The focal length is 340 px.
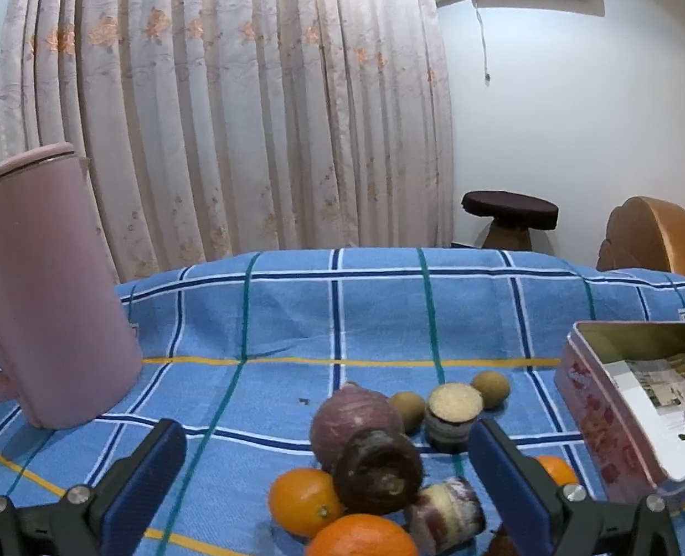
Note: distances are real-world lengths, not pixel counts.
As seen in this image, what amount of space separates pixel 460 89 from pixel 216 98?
188.7 centimetres

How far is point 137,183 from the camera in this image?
74.7 cm

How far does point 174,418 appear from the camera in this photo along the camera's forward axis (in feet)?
0.674

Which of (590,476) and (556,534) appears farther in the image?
(590,476)

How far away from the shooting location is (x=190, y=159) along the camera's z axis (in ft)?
2.907

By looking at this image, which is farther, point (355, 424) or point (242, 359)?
point (242, 359)

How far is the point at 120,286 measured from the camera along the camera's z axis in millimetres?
354

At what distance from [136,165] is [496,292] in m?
0.898

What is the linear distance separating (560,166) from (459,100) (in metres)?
0.847

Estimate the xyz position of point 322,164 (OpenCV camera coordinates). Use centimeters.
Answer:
(-7.4, -43.9, 124.8)

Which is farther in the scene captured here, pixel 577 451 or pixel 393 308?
pixel 393 308

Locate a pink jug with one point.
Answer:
[31,290]

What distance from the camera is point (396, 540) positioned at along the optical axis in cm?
10.0

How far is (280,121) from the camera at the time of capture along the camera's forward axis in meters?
1.110

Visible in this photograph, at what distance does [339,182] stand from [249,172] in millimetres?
448

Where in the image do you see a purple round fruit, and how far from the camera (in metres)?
[353,425], 0.146 metres

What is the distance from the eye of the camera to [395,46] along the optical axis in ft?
5.214

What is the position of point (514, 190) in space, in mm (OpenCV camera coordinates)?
(1241, -667, 2183)

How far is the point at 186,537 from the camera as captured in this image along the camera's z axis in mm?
121

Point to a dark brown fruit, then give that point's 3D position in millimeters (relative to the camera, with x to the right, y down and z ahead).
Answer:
(377, 472), at (15, 79, 121)
